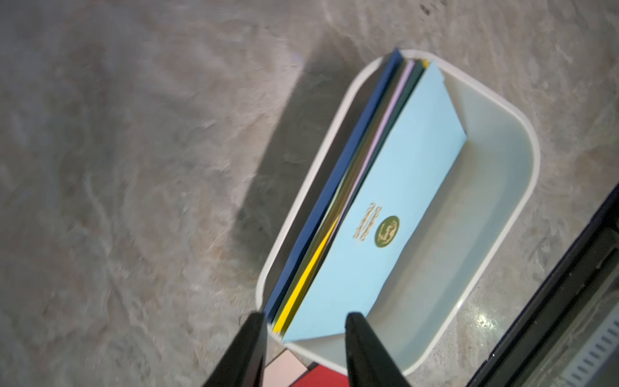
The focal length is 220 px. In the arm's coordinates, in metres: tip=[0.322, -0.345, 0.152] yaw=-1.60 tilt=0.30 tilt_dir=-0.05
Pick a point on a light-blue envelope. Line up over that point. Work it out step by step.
Light-blue envelope: pixel (402, 188)
Spot straight below the gripper: (304, 248)
Error right in the image ≈ 0.081 m
Error up in the image ≈ 0.041 m
Image right, in the arm's axes = (cos(yaw), sin(yaw)) = (cos(-1.60), sin(-1.60)) = (-0.029, -1.000)
Image up, in the arm's axes = (-sin(yaw), cos(yaw)) = (1.000, -0.029)
Move = error right · image right + error up · image up = 0.081 · (-0.029, -1.000) + 0.041 · (1.000, -0.029) = (0.039, -0.082) m
Goal = tip + move = (0.322, -0.345) + (0.039, -0.082) = (0.361, -0.427) m
Length of the move = √(0.039² + (-0.082)²) = 0.091 m
Already lined up (within 0.02 m)? 0.091 ≥ 0.02, so no
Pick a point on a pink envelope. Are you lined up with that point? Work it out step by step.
Pink envelope: pixel (284, 368)
Spot straight below the gripper: (304, 248)
Error right in the image ≈ -0.027 m
Error up in the image ≈ -0.178 m
Image right, in the arm's axes = (cos(yaw), sin(yaw)) = (cos(-1.60), sin(-1.60)) = (-0.029, -1.000)
Image up, in the arm's axes = (-sin(yaw), cos(yaw)) = (1.000, -0.029)
Move = error right · image right + error up · image up = -0.027 · (-0.029, -1.000) + (-0.178) · (1.000, -0.029) = (-0.177, 0.032) m
Goal = tip + move = (0.322, -0.345) + (-0.177, 0.032) = (0.145, -0.313) m
Length of the move = √((-0.177)² + 0.032²) = 0.180 m
Lined up (within 0.02 m)? 0.180 ≥ 0.02, so no
